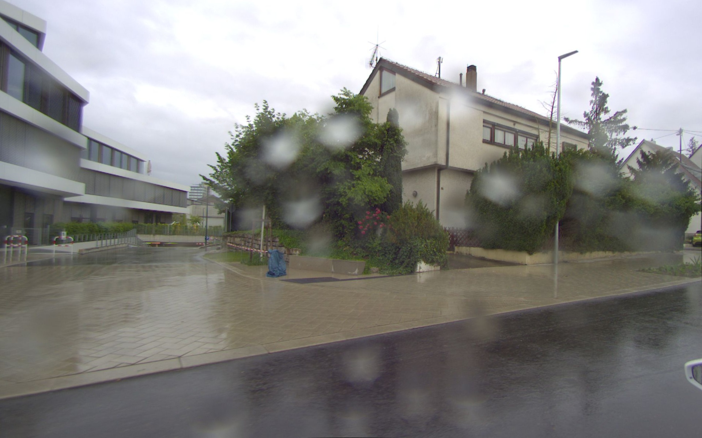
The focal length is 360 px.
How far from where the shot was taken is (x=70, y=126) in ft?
103

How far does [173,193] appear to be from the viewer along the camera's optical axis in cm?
6782

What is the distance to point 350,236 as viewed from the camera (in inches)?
547

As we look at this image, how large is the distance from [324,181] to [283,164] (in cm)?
168

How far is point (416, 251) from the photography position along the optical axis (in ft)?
35.7

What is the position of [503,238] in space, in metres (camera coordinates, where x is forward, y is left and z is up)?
(13.86, -5.76, -0.62)

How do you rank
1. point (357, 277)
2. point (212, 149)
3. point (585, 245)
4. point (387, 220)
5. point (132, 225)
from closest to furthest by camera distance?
point (357, 277) → point (387, 220) → point (585, 245) → point (212, 149) → point (132, 225)

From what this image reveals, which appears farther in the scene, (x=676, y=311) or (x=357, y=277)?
(x=676, y=311)

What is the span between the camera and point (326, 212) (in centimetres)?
1448

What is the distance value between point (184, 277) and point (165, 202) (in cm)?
6374

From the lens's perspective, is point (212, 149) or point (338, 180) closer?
point (338, 180)

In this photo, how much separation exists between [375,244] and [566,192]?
8038mm

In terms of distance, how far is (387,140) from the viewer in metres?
12.7

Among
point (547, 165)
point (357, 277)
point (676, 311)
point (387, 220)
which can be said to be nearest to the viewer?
point (357, 277)

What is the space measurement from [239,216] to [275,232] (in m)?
14.6

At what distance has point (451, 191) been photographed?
16.6 meters

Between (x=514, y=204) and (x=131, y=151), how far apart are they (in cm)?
6342

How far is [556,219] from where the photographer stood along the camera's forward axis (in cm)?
1606

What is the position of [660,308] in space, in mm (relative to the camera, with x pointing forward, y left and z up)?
(17716, -15114, -4115)

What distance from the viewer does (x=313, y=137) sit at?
12.1 metres

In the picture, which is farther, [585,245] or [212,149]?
[212,149]

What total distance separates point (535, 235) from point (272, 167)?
33.2 feet

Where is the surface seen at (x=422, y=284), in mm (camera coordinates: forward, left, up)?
(10977, -2106, -1856)
